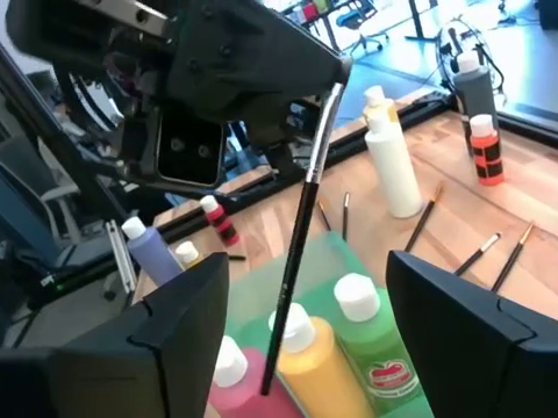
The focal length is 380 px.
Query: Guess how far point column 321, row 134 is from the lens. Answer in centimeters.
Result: 15.3 cm
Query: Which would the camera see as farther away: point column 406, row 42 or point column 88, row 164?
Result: point column 406, row 42
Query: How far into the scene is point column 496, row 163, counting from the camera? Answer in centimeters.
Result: 52.1 cm
